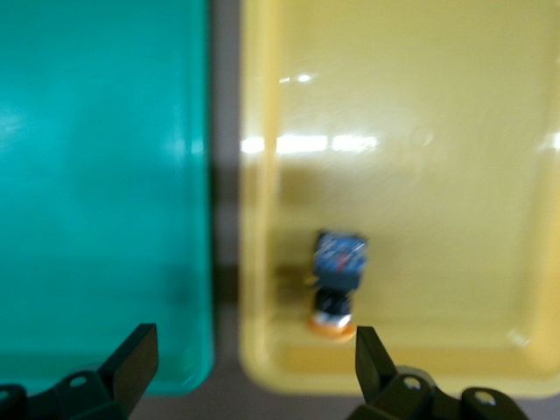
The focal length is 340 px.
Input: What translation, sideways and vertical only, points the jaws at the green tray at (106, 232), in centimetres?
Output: 12.9cm to the left, then 3.0cm up
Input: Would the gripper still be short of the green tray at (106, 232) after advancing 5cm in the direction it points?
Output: yep
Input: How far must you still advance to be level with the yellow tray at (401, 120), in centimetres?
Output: 10.5cm
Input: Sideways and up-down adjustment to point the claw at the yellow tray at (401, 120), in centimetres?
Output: 10.2cm to the right, then 11.7cm up
